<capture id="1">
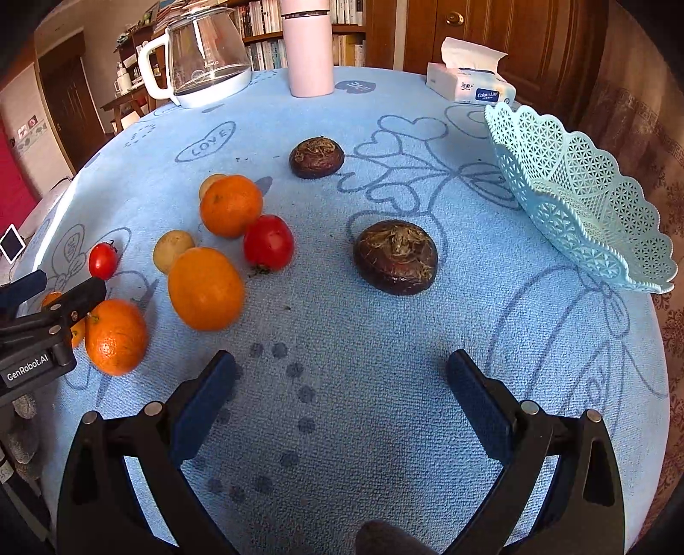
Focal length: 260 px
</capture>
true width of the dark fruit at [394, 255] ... 42 millimeters
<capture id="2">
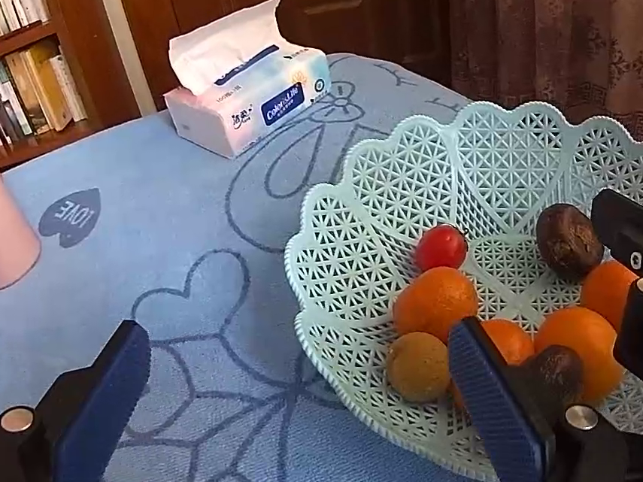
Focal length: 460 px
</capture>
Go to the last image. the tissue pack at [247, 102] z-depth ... 366 millimeters
